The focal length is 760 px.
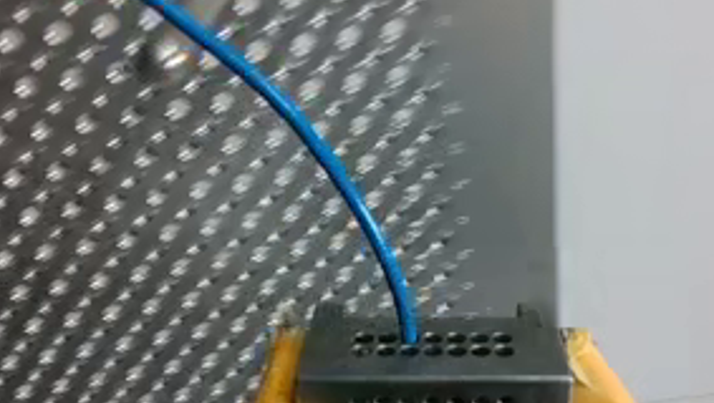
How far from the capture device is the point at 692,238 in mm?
404

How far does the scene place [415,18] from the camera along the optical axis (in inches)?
13.27

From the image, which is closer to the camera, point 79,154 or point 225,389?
point 79,154

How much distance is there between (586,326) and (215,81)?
244mm

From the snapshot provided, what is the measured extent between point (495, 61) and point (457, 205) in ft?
0.244

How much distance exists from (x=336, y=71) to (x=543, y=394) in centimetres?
25.5

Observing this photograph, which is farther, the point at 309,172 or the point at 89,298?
the point at 89,298

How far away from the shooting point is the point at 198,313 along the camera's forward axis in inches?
15.89

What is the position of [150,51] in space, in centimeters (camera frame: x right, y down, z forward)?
(-8.9, -6.4, 34.2)

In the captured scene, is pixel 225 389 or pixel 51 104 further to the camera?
pixel 225 389

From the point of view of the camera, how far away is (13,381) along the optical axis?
419 mm

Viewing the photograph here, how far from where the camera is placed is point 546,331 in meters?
0.122

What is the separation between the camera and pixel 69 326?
404 mm

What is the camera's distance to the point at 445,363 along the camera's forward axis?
0.375 feet

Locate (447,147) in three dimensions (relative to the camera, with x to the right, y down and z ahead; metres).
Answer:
(0.044, -0.026, 0.365)

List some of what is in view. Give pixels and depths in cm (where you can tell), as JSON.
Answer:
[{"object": "grey perforated connector block", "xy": [432, 368], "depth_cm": 11.3}, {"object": "blue cable", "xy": [309, 132]}]

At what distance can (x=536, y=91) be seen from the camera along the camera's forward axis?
35.3 cm

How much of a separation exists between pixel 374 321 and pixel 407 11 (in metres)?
0.233
